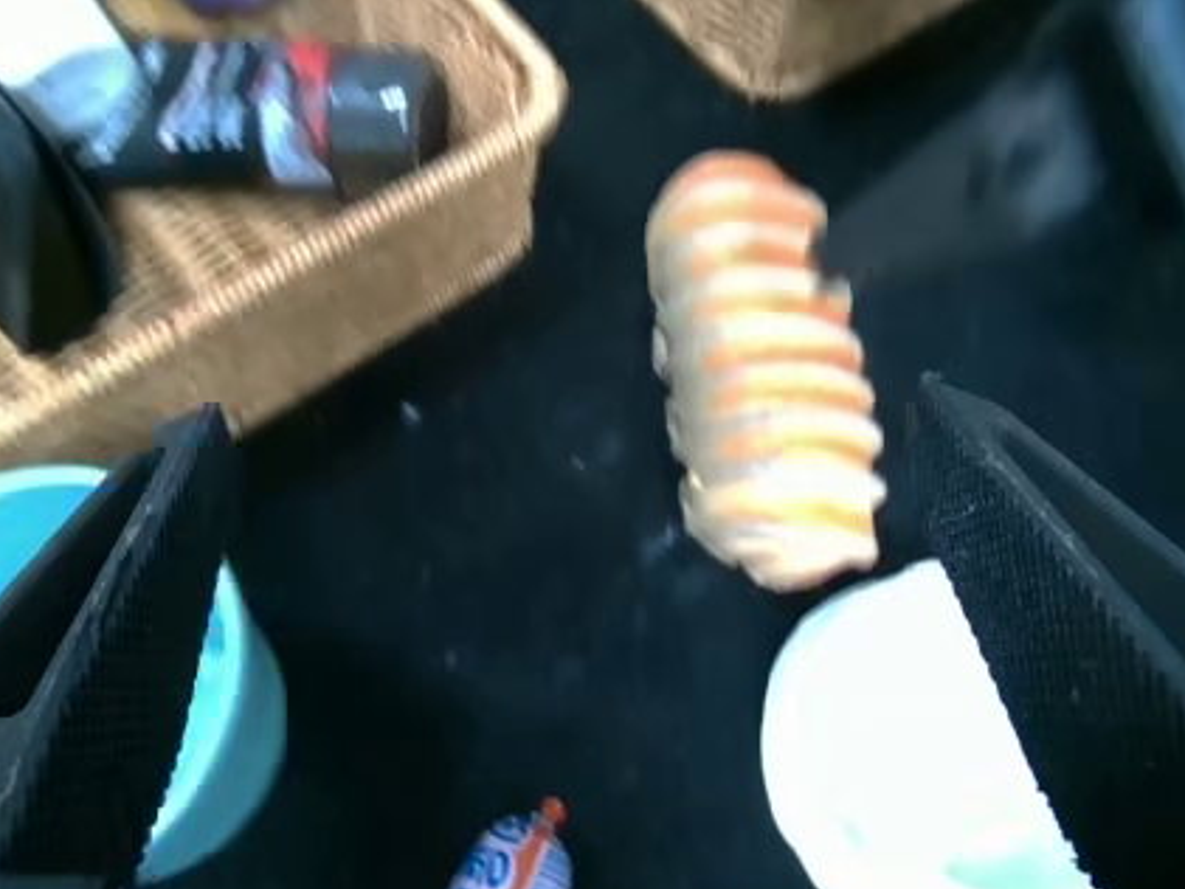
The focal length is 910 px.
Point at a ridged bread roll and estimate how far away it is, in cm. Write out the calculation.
Pixel: (758, 350)
Opposite edges: (671, 387), (859, 351)
Span in pixels = sqrt((859 - 671)^2 + (387 - 351)^2) = 191 px
Real span ≈ 5.8 cm
Distance from the camera = focal length * real span / span in pixels = 910 * 5.8 / 191 = 27.6 cm
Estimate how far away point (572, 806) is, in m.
0.251
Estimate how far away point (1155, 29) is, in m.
0.158
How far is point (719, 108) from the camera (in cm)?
35.7
